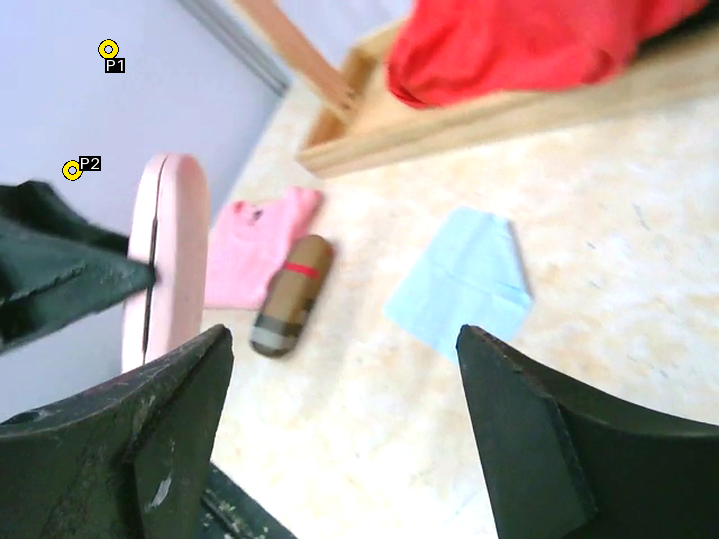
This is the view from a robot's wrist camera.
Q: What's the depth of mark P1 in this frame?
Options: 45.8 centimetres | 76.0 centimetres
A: 76.0 centimetres
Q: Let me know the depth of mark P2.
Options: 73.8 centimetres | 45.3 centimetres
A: 73.8 centimetres
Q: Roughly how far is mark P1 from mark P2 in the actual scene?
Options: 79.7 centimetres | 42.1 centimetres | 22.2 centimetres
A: 22.2 centimetres
